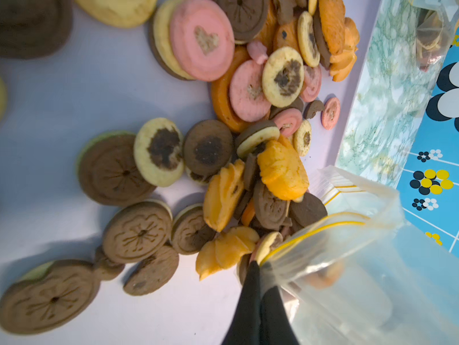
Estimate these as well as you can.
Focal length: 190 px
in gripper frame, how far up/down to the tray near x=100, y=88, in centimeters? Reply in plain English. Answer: In the gripper frame, the vertical correction needed to align with the tray near x=100, y=88 is 7.8 centimeters up.
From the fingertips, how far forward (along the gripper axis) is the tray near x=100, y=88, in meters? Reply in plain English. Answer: The gripper's remaining advance to be level with the tray near x=100, y=88 is 0.023 meters.
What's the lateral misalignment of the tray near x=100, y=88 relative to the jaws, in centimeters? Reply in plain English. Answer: The left/right displacement of the tray near x=100, y=88 relative to the tool tip is 6.5 centimeters left.
